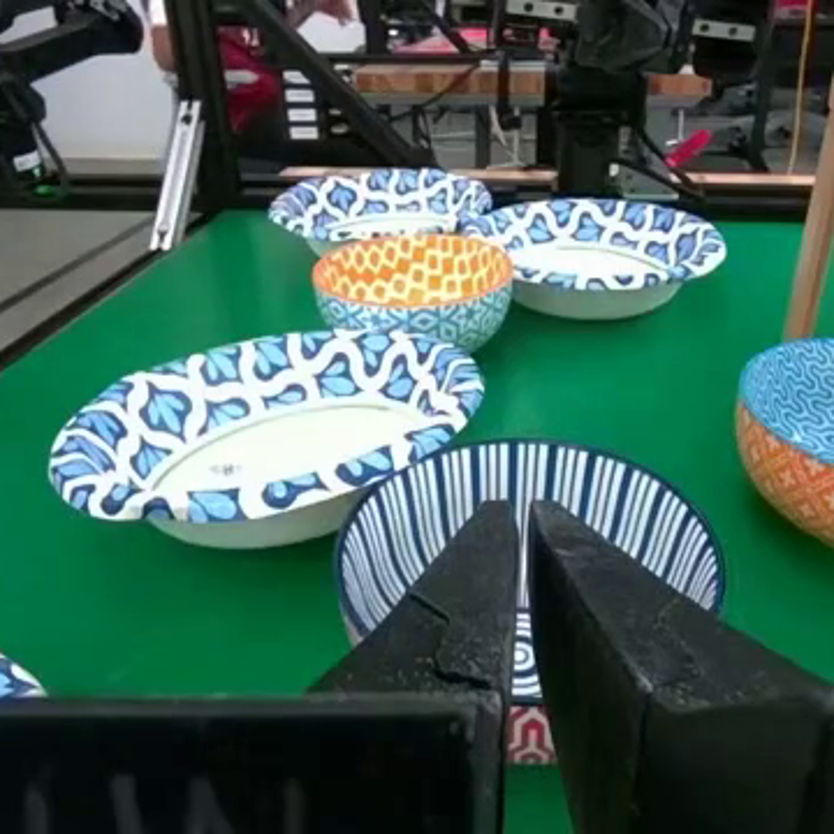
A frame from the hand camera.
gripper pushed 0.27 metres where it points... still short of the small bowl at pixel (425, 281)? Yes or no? Yes
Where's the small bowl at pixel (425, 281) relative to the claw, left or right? Left.
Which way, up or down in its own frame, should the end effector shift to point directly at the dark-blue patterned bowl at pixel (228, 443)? Move the gripper down.
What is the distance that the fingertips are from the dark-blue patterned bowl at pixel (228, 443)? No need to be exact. 30 centimetres from the fingertips.
